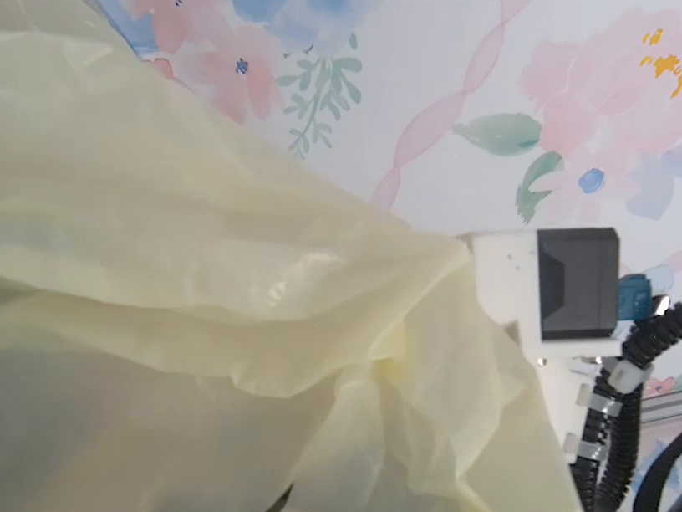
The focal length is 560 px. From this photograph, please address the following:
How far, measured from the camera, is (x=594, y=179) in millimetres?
632

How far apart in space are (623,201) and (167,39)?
0.503m

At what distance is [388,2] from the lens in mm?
505

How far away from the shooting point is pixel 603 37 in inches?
20.83

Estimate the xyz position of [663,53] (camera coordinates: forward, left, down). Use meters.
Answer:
(0.539, -0.296, -0.169)

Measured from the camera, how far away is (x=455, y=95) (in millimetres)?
562

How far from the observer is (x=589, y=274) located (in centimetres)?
16.0

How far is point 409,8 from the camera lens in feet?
1.669

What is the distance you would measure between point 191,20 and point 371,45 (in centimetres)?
15.3

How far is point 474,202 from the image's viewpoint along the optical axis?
2.126ft

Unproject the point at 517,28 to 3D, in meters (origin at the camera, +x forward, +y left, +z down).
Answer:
(0.523, -0.156, -0.180)

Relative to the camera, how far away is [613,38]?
20.91 inches

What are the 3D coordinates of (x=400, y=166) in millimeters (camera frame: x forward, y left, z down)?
(613, -64, -83)

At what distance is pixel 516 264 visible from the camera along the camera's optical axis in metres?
0.162
